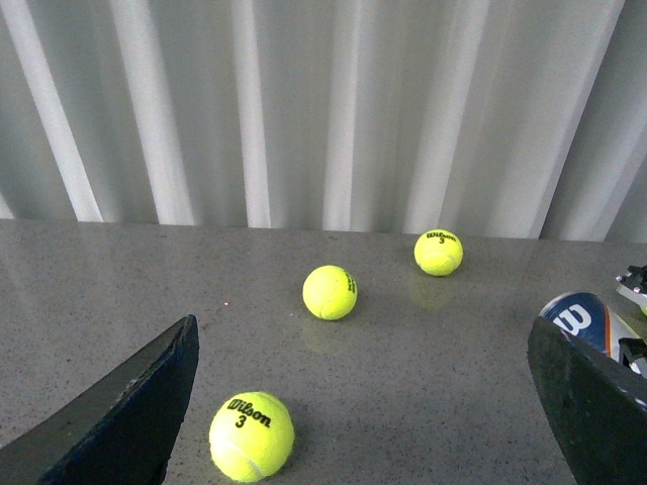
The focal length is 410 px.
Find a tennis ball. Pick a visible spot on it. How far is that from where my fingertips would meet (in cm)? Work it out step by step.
Where the fingertips would meet: at (358, 333), depth ≈ 10.2 cm
Tennis ball: at (329, 287), depth ≈ 47.5 cm
Forward = object depth − fingertip depth = 47.5 − 10.2 = 37.3 cm
Right of the fingertips ≈ -0.2 cm
Down from the fingertips ≈ 2.4 cm
Total distance = √(forward² + right² + down²) = √(37.3² + (-0.2)² + 2.4²) = 37.4 cm
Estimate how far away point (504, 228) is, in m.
0.716
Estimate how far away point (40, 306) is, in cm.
49.9
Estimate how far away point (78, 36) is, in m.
0.548
